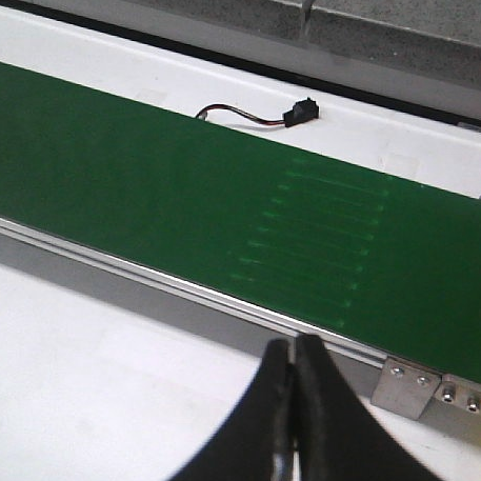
**Question:** How far past the fingertips, in the pointing direction, is the green conveyor belt at (460, 285)?
Options: 33.6 centimeters | 53.4 centimeters | 21.1 centimeters
**Answer:** 21.1 centimeters

**Question:** In image terms, is the green conveyor belt at (460, 285) left of the end effector?
Options: Yes | No
**Answer:** No

